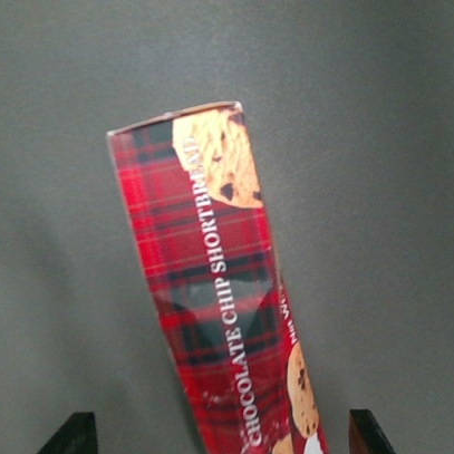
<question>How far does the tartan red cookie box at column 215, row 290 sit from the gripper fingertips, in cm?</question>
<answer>4.9 cm</answer>
